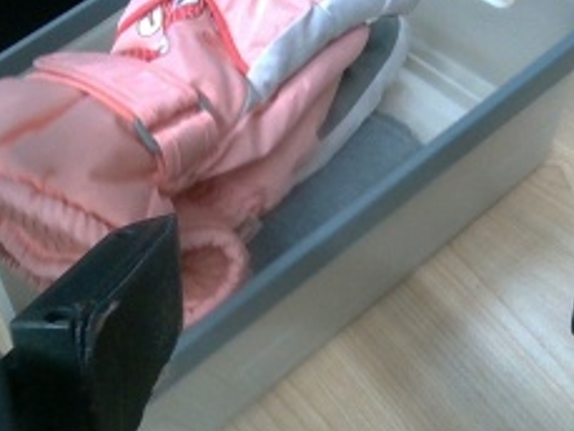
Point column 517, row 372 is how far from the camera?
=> ~21.3 cm.
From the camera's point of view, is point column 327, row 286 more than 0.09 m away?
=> Yes.
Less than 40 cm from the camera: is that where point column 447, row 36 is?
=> Yes.
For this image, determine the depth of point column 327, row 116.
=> ~25.8 cm.
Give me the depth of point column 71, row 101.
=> ~16.5 cm.
